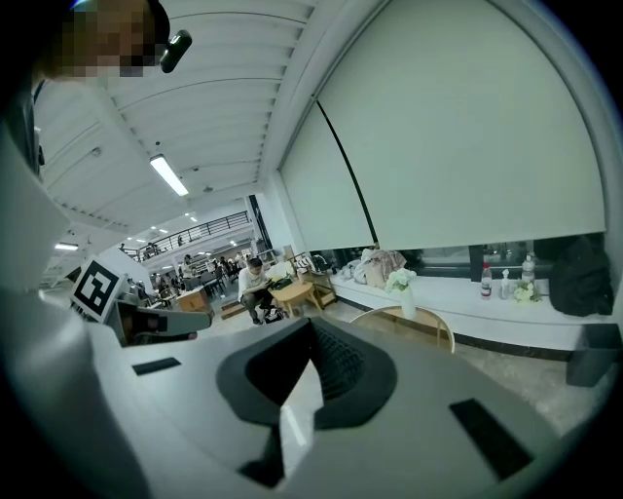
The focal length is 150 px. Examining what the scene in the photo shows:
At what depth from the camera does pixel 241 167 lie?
2884mm

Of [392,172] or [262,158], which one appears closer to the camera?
[392,172]

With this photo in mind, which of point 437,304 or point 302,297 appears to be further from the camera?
point 302,297

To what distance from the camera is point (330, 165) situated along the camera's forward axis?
1632 millimetres

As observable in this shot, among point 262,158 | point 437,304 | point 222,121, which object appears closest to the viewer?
point 437,304

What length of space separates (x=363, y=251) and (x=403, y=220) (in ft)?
1.887

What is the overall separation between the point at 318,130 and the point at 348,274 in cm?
187.5

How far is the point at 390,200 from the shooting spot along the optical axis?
114.4 cm

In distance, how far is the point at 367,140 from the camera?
109.7 cm

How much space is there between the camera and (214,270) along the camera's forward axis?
4.352 meters

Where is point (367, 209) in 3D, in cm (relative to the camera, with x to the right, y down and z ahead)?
(58.2, -36.8, 141.1)

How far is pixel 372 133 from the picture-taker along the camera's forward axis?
1.024m

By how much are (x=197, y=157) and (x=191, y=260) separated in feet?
12.860

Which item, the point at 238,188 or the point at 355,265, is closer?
the point at 355,265

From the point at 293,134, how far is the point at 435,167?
2.095m

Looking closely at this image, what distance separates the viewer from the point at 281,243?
3.968 m

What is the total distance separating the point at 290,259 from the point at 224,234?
3479mm

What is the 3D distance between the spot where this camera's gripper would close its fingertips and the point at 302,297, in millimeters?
1795

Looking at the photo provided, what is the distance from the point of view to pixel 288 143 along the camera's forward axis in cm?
223.9

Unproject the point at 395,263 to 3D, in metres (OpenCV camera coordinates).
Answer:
(0.764, 0.165, 1.198)

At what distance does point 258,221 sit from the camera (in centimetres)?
456.5

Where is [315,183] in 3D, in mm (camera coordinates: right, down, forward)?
(82, -894, 2035)

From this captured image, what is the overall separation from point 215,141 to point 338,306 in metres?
3.205

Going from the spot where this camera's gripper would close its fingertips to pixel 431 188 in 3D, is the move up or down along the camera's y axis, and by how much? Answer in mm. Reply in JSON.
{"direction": "up", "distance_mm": 448}

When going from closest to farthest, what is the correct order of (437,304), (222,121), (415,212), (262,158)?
(437,304) → (415,212) → (222,121) → (262,158)

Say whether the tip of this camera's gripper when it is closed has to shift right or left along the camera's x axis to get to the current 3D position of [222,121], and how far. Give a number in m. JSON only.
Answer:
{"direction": "left", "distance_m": 1.228}

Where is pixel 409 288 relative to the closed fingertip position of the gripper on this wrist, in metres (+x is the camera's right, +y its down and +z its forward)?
(0.532, 0.179, 0.567)
